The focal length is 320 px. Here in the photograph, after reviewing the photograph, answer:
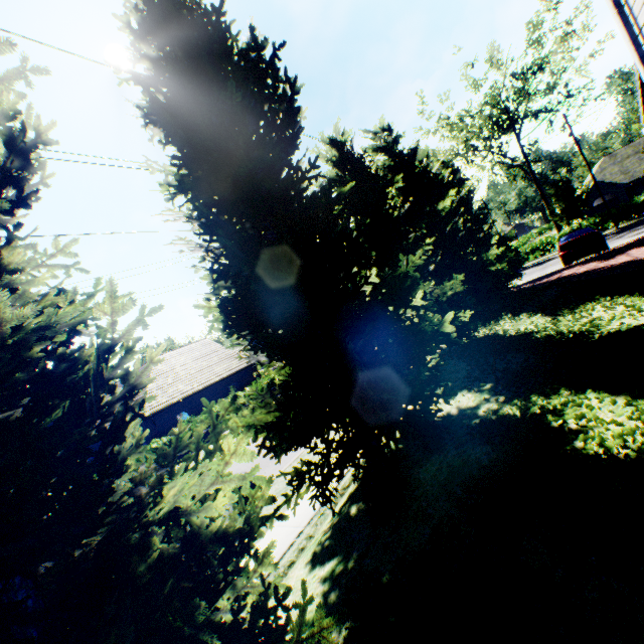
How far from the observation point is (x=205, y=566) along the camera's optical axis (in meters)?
3.14

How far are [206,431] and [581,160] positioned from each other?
311 ft

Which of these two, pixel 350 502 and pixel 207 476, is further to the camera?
pixel 350 502

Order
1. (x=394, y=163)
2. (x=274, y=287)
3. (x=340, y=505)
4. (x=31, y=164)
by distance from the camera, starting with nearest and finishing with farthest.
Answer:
(x=31, y=164)
(x=274, y=287)
(x=340, y=505)
(x=394, y=163)

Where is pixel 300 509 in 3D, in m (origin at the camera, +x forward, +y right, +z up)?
(8.12, -0.55, -4.74)

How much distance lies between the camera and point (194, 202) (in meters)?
5.64

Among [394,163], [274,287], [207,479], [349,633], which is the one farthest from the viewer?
[394,163]

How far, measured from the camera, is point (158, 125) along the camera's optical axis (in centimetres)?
736

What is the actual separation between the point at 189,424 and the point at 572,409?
5.70 m

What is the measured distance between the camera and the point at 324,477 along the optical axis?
619cm

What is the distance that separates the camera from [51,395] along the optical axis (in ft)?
10.8

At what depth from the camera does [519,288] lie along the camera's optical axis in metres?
14.6

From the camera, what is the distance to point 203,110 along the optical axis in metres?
6.36

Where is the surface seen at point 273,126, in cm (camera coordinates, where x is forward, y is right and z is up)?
(675, -102, 410)

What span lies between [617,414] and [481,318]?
956 cm

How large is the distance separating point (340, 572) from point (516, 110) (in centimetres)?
4285

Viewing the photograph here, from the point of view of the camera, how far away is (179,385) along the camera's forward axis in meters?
25.9

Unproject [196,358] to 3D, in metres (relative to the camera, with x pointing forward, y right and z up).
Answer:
(29.92, -11.64, -3.41)

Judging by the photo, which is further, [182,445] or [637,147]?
[637,147]

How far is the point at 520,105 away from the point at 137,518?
4514cm

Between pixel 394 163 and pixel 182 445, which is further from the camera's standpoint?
pixel 394 163

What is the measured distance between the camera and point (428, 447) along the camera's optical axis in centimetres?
682

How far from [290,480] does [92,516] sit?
12.8 ft
